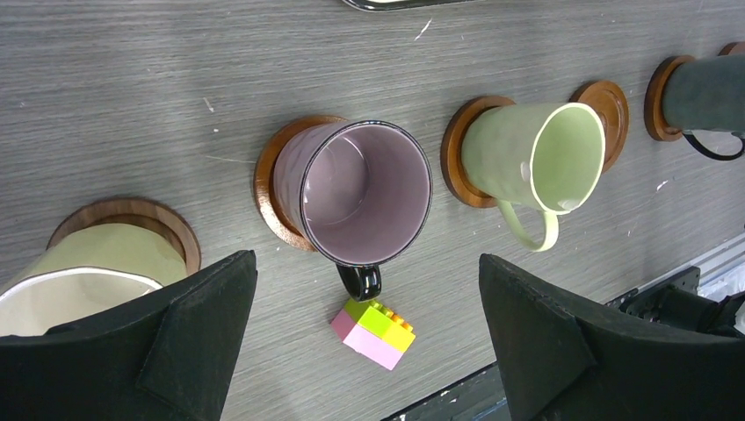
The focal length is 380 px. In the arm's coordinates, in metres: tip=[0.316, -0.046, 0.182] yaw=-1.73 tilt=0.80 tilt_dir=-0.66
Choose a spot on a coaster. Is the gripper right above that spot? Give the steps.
Coaster: at (264, 184)
Going straight down, the gripper lands at: (309, 222)
Error right in the image ≈ -0.008 m
Error up in the image ≈ 0.014 m
Image right, in the arm's axes = (cos(yaw), sin(yaw)) = (cos(-1.73), sin(-1.73)) = (-0.159, -0.987)
Image up, in the arm's axes = (-sin(yaw), cos(yaw)) = (0.987, -0.159)
Move = error right × image right + error up × image up = -0.008 × (-0.159, -0.987) + 0.014 × (0.987, -0.159) = (0.015, 0.006) m
Goal = tip + move = (0.316, -0.046) + (0.015, 0.006) = (0.331, -0.040) m
Length of the move = √(0.015² + 0.006²) = 0.016 m
Lined up (within 0.02 m)? 0.016 < 0.02, so yes
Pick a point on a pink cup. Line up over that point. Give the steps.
Pink cup: at (352, 175)
Going straight down, the gripper lands at: (309, 222)
Error right in the image ≈ 0.061 m
Error up in the image ≈ 0.017 m
Image right, in the arm's axes = (cos(yaw), sin(yaw)) = (cos(-1.73), sin(-1.73)) = (-0.159, -0.987)
Image up, in the arm's axes = (-sin(yaw), cos(yaw)) = (0.987, -0.159)
Move = error right × image right + error up × image up = 0.061 × (-0.159, -0.987) + 0.017 × (0.987, -0.159) = (0.007, -0.063) m
Goal = tip + move = (0.316, -0.046) + (0.007, -0.063) = (0.323, -0.109) m
Length of the move = √(0.007² + (-0.063)²) = 0.063 m
Lined up to begin with (within 0.02 m)? 0.063 ≥ 0.02, so no
